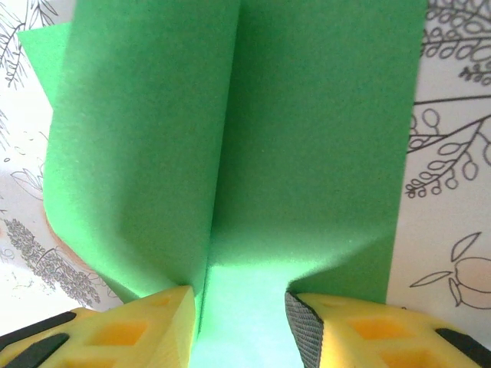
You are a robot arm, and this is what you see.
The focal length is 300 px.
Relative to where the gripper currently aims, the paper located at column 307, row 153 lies 12 mm right and 50 mm up.
